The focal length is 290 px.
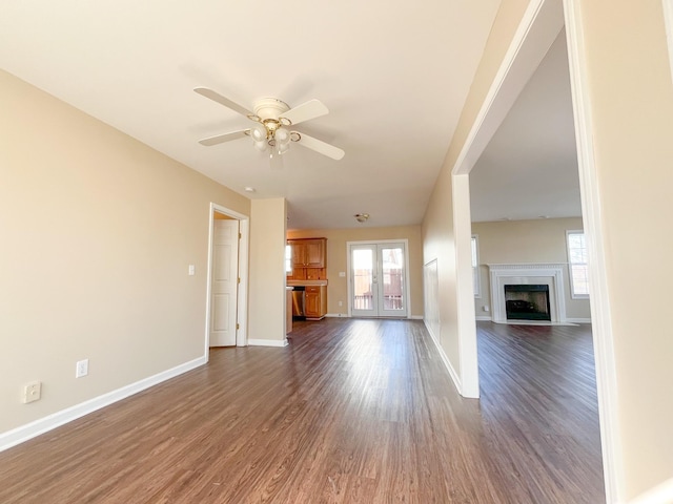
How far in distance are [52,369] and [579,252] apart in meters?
8.65

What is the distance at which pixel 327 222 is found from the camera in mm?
6570

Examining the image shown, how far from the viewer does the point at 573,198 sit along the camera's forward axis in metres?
4.86

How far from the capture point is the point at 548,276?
20.8 feet

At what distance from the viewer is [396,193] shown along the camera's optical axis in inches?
175

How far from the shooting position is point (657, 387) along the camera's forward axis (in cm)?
58

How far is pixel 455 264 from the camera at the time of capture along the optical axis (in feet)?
8.44

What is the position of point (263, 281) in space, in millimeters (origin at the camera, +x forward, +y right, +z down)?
(4539, -1162, 477)

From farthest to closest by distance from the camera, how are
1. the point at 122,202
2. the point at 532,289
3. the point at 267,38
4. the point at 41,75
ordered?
the point at 532,289
the point at 122,202
the point at 41,75
the point at 267,38

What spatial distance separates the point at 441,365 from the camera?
3277mm

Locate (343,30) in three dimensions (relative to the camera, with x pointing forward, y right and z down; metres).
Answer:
(1.50, 0.04, -1.17)

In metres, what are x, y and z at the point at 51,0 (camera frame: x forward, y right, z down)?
(1.35, -1.35, -1.19)

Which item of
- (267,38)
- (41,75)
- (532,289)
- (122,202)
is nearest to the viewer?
(267,38)

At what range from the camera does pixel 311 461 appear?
5.29 feet

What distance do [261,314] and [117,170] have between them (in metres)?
2.73

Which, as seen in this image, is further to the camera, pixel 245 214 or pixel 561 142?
pixel 245 214

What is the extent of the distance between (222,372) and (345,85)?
309cm

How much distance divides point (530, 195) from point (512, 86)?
396 centimetres

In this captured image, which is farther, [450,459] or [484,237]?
[484,237]

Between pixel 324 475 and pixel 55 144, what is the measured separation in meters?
2.82

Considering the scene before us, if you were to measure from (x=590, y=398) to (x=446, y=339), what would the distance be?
4.18 ft

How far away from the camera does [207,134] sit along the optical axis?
2.59 metres

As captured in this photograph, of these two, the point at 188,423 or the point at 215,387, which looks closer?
the point at 188,423
